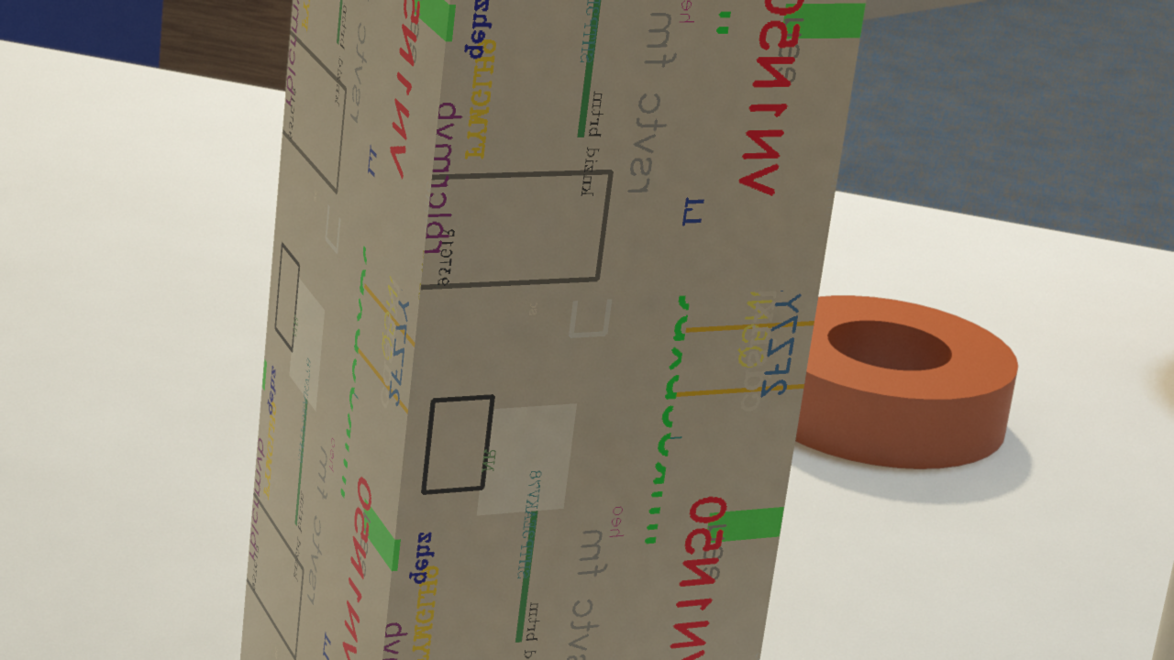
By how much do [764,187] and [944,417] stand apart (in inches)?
9.48

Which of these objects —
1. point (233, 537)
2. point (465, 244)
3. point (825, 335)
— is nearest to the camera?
point (465, 244)

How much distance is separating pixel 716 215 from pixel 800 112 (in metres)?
0.022

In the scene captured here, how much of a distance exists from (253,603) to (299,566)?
3.1cm

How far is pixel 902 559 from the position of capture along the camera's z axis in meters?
0.643

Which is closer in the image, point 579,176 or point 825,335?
point 579,176

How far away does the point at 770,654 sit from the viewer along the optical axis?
23.36 inches

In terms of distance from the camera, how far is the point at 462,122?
43.0cm

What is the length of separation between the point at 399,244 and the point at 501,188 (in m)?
0.021

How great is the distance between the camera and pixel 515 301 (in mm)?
446

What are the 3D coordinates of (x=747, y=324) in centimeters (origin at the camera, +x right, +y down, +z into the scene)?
(2.7, -0.1, 46.6)

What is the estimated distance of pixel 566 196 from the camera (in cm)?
44.2

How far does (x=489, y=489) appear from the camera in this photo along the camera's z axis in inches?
18.07

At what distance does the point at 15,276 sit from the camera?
73.5 centimetres

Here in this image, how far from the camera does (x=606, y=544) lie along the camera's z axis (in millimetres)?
473

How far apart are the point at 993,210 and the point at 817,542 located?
3117mm

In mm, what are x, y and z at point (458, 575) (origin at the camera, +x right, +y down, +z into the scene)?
(-21, 41, 463)

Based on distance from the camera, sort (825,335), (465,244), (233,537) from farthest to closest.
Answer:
1. (825,335)
2. (233,537)
3. (465,244)

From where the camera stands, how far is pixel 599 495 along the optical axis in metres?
0.468

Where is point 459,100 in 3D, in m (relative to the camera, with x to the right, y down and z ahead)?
(-0.019, -0.035, 0.428)

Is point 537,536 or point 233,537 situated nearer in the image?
point 537,536

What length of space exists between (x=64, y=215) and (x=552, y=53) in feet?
1.232

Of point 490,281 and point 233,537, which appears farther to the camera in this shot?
point 233,537
